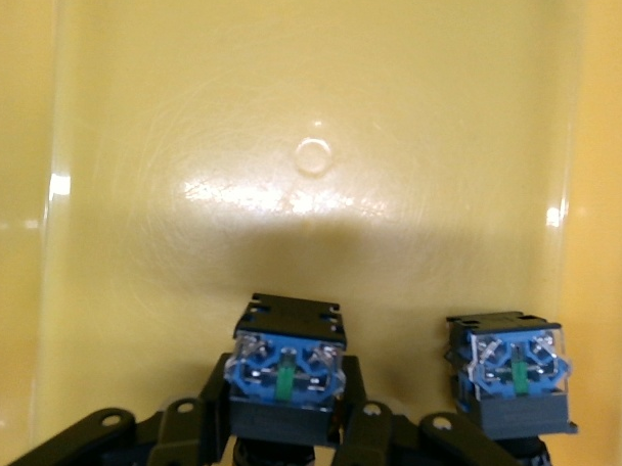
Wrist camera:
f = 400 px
**Question:** Let me know the depth of pixel (x=169, y=278). Use cm. Return JSON.
**Answer:** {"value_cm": 16.5}

**Question:** Give an estimate of the distance between pixel (x=469, y=369) and the yellow tray floor @ (x=315, y=110). Use cm. Return JSON.
**Answer:** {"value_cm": 11.7}

**Question:** Along the viewing direction, how far away is the black-and-blue button @ (x=287, y=371) (cm)? Return JSON.
**Answer:** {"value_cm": 12.3}

